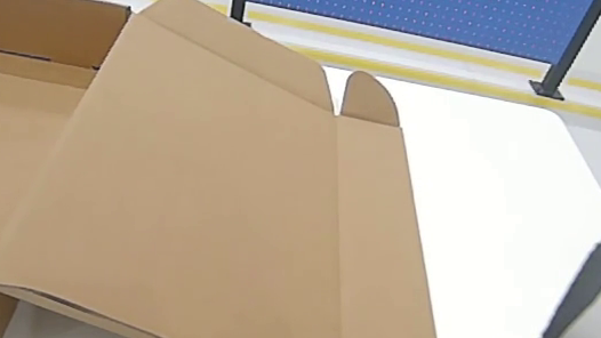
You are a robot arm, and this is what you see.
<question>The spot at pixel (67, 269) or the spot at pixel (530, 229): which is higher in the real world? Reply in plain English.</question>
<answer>Of the spot at pixel (67, 269) and the spot at pixel (530, 229), the spot at pixel (67, 269) is higher.</answer>
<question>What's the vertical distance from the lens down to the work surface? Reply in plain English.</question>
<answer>The lens's height over the work surface is 284 mm.</answer>
